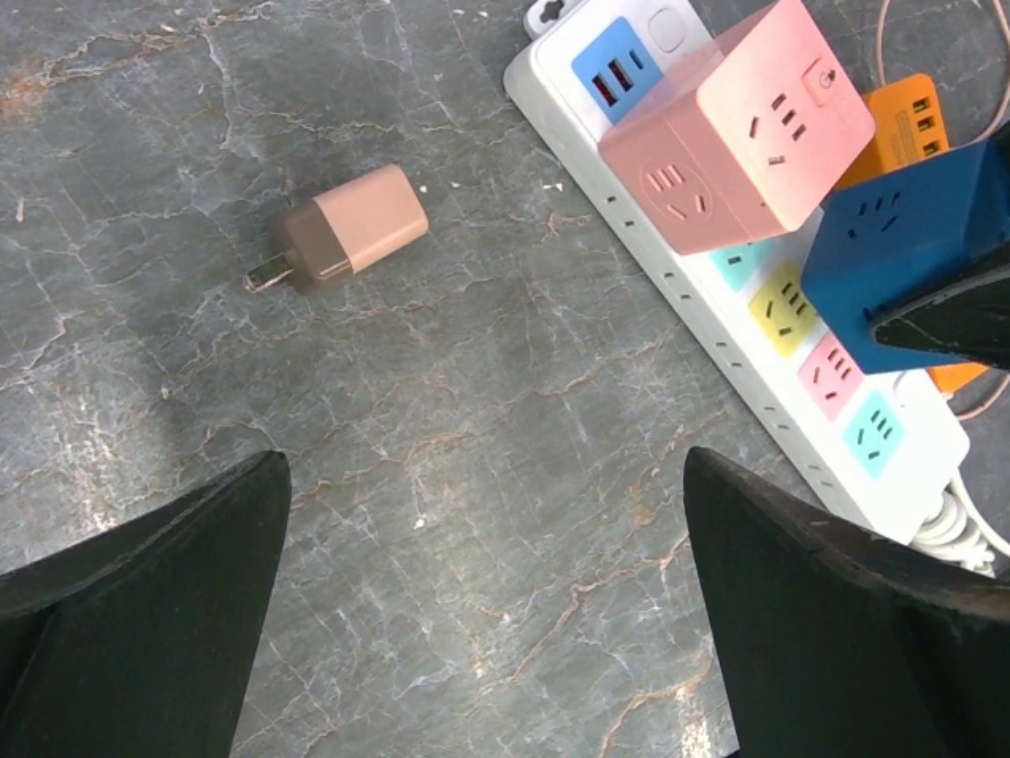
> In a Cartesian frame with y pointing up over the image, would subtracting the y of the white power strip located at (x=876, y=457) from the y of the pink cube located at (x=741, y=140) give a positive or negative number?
Positive.
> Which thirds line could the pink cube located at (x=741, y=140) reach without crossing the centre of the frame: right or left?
Right.
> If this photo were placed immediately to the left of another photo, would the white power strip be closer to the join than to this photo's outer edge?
Yes.
